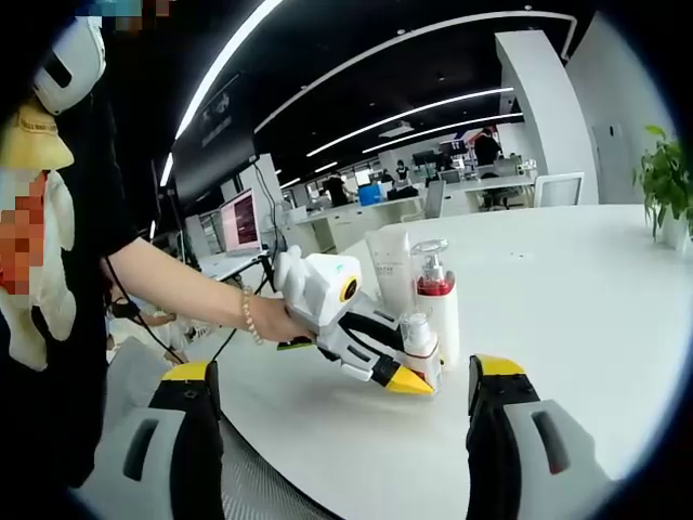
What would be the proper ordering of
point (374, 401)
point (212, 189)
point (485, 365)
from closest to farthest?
1. point (485, 365)
2. point (374, 401)
3. point (212, 189)

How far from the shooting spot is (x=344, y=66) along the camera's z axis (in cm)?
223.2

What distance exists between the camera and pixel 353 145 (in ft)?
17.02

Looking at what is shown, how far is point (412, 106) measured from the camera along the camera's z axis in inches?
150.40

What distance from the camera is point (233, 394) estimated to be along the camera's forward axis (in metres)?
0.31

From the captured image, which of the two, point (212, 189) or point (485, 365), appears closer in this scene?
point (485, 365)

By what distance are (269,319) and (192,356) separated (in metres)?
0.41

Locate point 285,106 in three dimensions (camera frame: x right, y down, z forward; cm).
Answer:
(-92.2, -246.1, 296.8)

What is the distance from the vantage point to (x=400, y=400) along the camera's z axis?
0.24 metres

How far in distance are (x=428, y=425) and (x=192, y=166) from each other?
1103mm

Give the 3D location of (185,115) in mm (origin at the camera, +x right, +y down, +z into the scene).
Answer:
(-1780, -1649, 1733)

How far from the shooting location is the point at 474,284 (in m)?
0.42

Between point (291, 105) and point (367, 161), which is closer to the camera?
point (291, 105)

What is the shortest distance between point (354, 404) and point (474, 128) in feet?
21.62

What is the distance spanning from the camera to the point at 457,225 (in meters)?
0.88

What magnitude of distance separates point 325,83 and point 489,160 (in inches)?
119.75

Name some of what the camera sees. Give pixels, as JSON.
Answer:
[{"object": "white table", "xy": [605, 326]}]

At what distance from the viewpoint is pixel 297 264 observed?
0.21m
